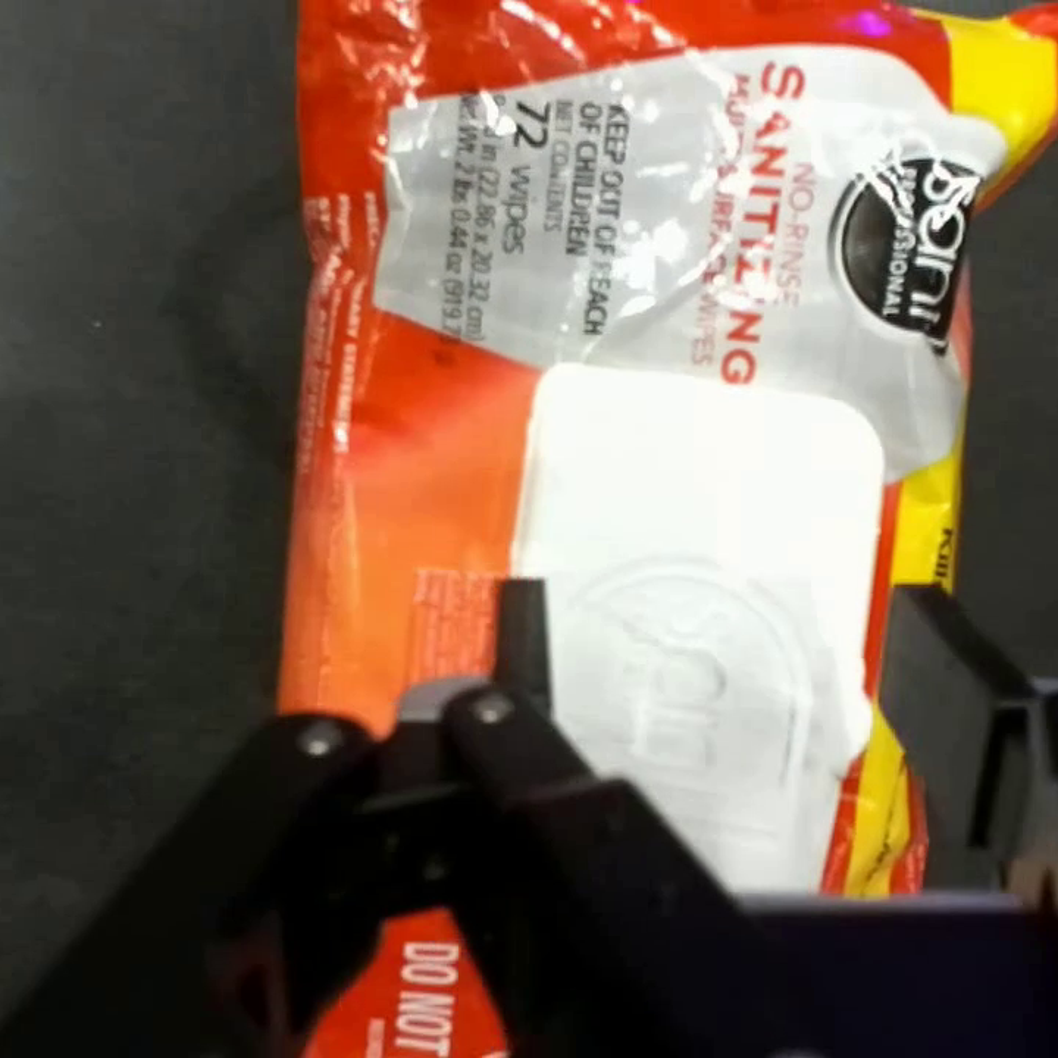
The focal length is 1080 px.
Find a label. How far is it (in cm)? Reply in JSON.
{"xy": [682, 215], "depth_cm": 19.0}
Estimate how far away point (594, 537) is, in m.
0.196
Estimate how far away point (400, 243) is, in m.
0.190
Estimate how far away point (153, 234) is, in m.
0.220
